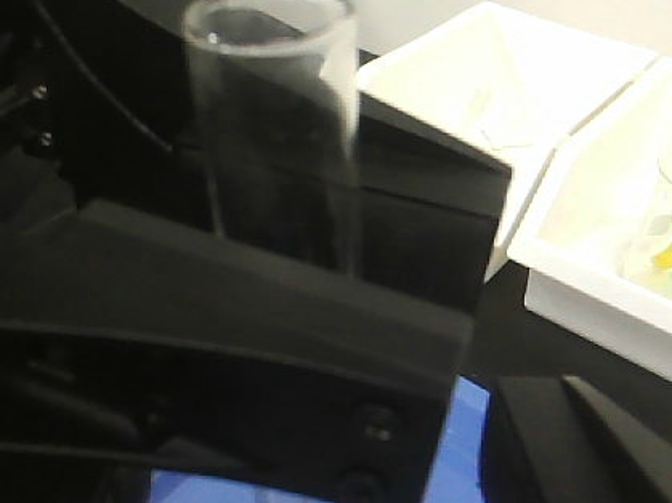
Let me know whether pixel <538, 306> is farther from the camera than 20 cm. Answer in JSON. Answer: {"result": true}
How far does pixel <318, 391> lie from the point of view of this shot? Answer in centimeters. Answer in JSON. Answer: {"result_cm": 7.8}
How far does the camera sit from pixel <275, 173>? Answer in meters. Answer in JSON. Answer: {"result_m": 0.112}
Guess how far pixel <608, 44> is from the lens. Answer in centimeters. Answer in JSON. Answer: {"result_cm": 64.0}
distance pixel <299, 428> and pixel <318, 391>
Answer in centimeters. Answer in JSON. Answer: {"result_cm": 0.6}
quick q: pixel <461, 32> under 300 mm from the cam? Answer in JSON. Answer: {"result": false}
